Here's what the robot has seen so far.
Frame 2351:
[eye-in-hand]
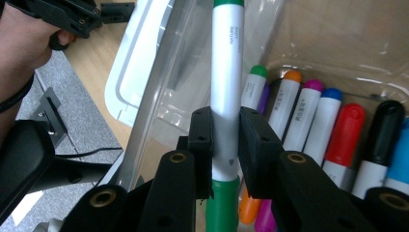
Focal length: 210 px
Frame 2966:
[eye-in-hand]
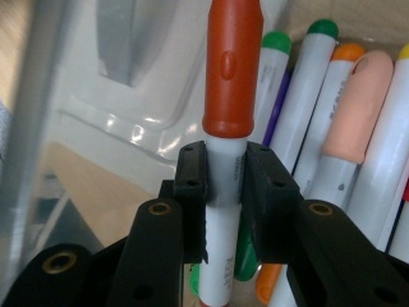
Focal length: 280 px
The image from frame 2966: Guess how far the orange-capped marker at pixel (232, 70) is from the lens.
0.080m
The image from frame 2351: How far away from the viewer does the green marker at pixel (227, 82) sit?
0.094m
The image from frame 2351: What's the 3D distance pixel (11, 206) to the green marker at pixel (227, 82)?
0.408m
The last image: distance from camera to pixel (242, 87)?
0.083m
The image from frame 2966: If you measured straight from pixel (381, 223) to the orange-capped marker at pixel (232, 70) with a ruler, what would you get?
0.093m
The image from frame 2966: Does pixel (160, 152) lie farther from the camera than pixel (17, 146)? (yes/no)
No
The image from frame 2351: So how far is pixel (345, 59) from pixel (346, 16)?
0.039m
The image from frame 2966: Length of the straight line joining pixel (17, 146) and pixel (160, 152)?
0.136m
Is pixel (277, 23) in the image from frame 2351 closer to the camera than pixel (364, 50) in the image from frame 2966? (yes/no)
No
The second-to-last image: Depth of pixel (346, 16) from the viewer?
0.182m
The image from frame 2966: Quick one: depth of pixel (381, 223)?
0.118m
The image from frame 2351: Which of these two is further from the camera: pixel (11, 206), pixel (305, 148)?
Pixel (11, 206)
